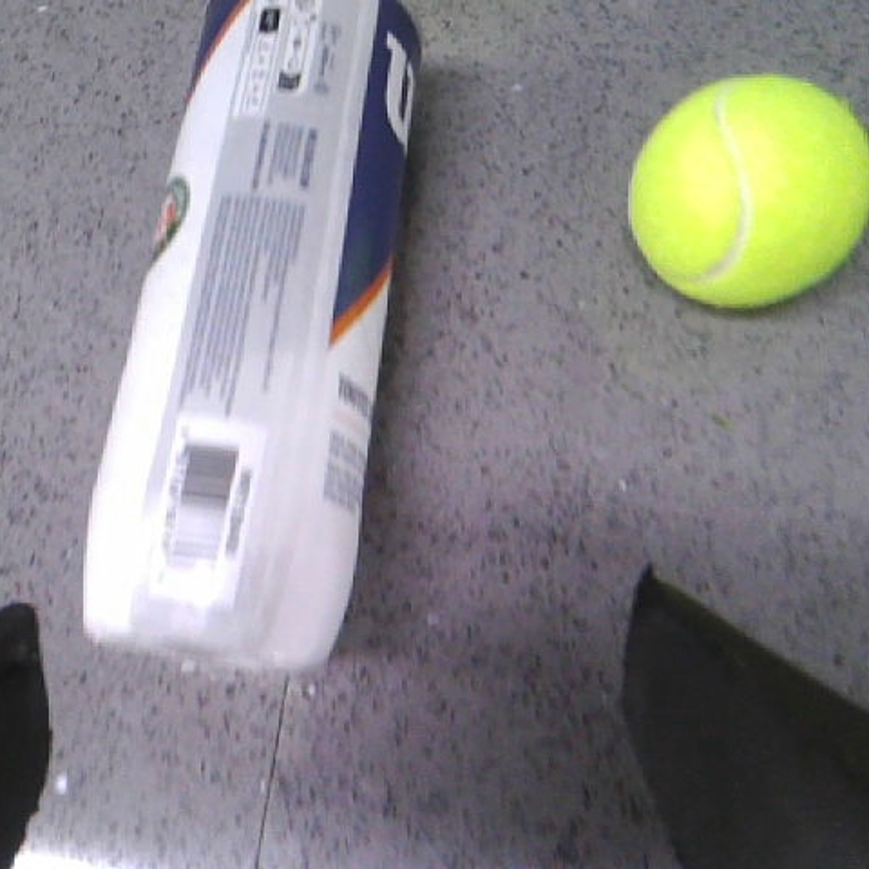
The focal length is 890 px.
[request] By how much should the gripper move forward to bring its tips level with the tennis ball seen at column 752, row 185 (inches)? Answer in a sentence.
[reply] The remaining forward travel before the fingers are even with the tennis ball seen at column 752, row 185 is 6.1 in.
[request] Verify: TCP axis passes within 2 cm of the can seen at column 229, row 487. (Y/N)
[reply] N
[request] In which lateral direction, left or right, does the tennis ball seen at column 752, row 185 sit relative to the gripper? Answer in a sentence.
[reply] With the gripper as reference, the tennis ball seen at column 752, row 185 sits to the right.
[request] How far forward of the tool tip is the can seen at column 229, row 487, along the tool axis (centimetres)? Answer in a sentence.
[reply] The fingertips would come level with the can seen at column 229, row 487 after a forward move of 9.9 cm.
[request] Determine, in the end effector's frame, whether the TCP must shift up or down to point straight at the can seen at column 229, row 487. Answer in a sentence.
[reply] For pointing at the can seen at column 229, row 487, the required vertical shift in gripper coordinates is down.
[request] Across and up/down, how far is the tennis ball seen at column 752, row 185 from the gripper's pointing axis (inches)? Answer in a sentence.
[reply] To center the tennis ball seen at column 752, row 185 on the tool axis, the gripper moves 4.5 in right and 1.7 in up.
